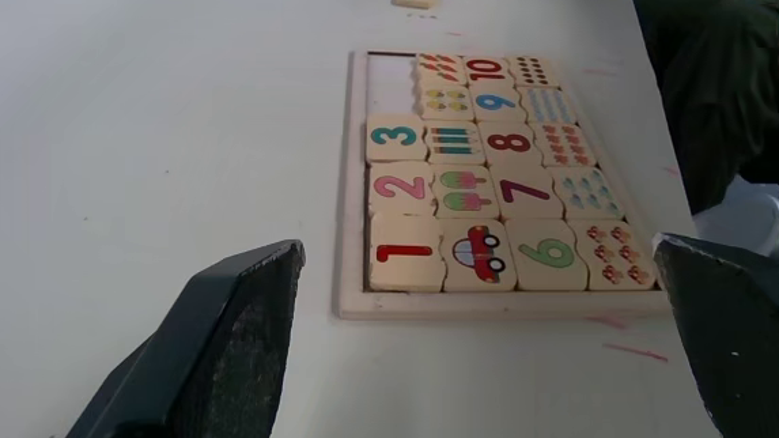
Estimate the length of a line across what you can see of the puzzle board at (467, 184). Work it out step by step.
Physical size ≈ 13.1 cm
Opposite edges: (345, 184), (623, 184)
Apparent size = 623 - 345 = 278 px
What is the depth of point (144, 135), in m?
0.25
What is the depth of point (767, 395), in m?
0.07
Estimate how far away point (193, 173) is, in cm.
23.1
